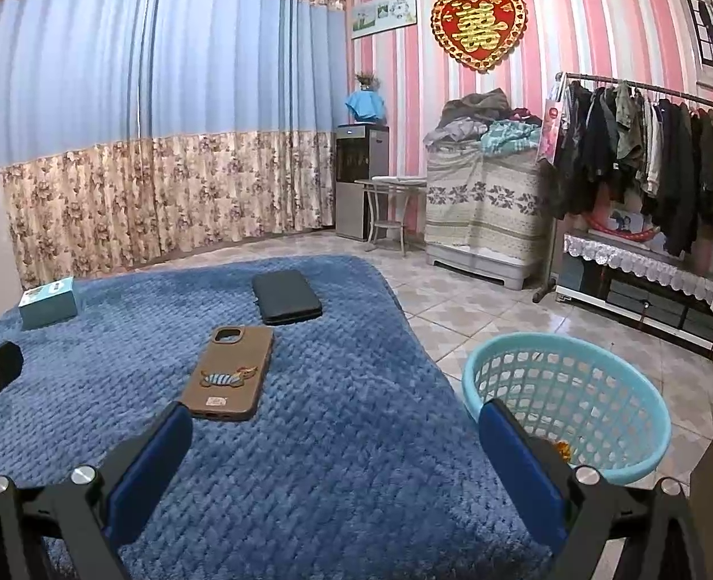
I want to know how far point [399, 578] is from the camera. (Unit: centimeters) 15.8 cm
I'd like the distance from the camera to point [392, 477]. (Unit: centimeters) 23.2 cm
Which sits closer to the camera, point [584, 431] or point [126, 555], in this frame? Point [126, 555]
Need to know if point [187, 160] is further from the camera than point [370, 454]. Yes
Distance of point [314, 431] from the lens (centimeters)? 27.5 cm
